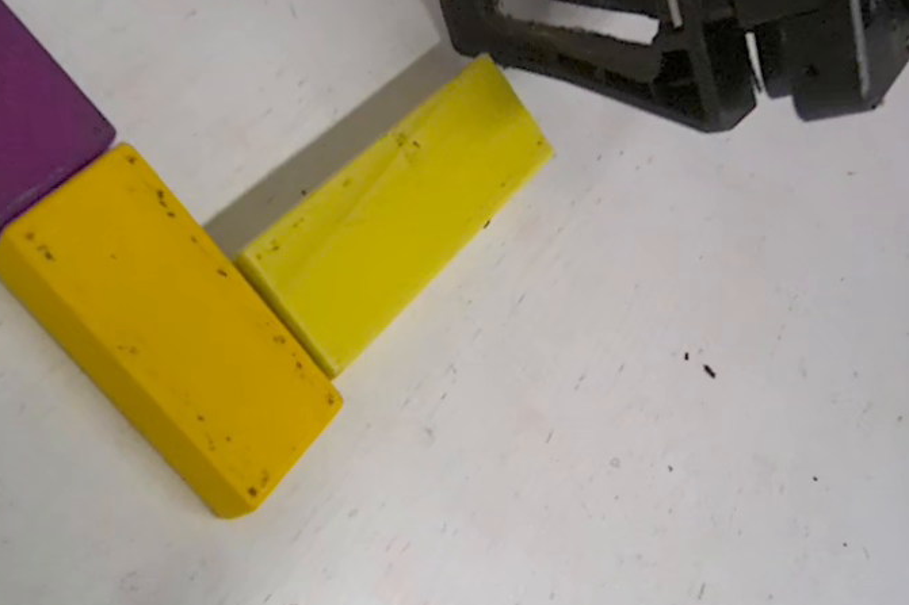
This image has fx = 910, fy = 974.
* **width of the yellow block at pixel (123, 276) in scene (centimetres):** 3.1
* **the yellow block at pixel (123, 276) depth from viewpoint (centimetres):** 15.5
